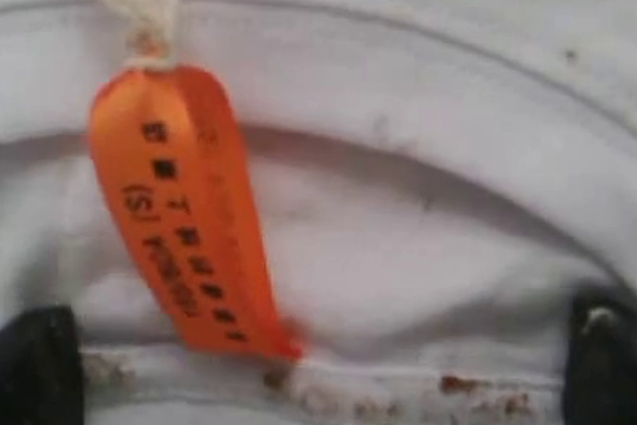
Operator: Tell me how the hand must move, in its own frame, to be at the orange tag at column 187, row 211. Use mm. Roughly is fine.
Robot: left 17mm, up 31mm and back 13mm
